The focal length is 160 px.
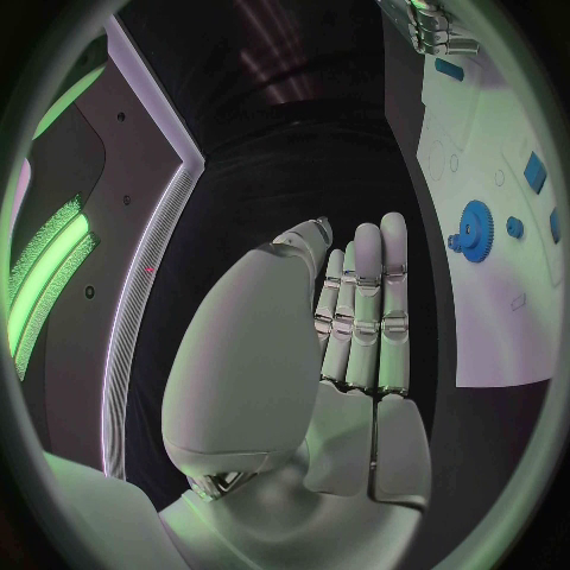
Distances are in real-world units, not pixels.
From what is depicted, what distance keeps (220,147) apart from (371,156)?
1.210 metres

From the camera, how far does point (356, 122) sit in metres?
0.810

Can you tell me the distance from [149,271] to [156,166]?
69.3 centimetres

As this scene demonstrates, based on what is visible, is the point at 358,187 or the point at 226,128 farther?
the point at 226,128

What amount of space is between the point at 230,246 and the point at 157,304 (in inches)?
27.55

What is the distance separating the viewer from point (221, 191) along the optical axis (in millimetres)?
1015

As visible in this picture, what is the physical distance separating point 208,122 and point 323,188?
3.691ft

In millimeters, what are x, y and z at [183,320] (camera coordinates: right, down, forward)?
(-611, 160, 835)

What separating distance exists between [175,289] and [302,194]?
0.918 metres

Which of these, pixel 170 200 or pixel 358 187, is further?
pixel 170 200

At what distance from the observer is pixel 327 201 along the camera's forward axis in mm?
735

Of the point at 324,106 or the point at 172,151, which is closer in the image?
the point at 324,106

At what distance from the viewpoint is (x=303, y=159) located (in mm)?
851

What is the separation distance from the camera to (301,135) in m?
0.914

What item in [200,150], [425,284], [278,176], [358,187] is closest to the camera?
[425,284]

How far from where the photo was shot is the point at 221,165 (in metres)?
1.123

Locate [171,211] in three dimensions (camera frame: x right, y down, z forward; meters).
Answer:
(-0.945, -0.485, 1.078)

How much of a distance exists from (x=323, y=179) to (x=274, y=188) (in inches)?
10.80

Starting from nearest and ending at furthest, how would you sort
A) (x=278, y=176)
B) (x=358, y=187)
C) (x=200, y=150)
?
(x=358, y=187) < (x=278, y=176) < (x=200, y=150)

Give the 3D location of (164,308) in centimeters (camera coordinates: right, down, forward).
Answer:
(-83.6, 12.1, 91.7)

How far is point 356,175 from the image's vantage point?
2.366 feet

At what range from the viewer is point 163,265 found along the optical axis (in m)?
1.036

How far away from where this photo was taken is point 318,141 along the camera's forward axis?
0.853 m
